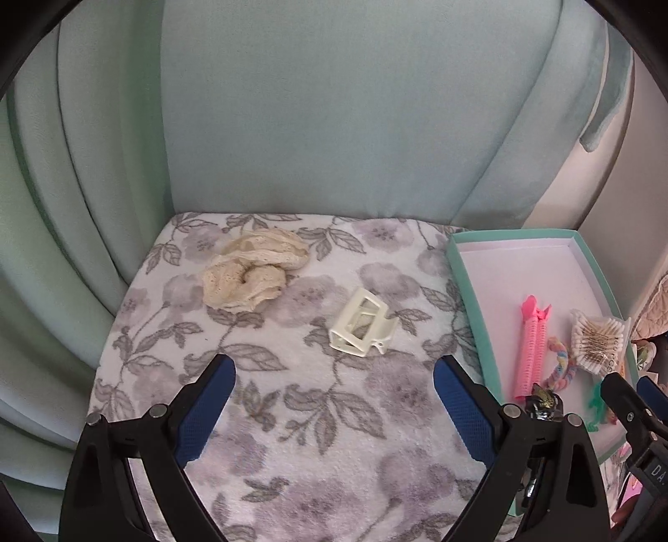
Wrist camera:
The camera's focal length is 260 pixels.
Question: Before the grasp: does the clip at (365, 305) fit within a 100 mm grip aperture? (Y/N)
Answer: Y

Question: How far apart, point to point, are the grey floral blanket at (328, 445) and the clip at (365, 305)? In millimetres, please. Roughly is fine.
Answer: ~118 mm

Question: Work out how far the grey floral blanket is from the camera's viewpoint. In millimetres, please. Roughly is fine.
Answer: ~168 mm

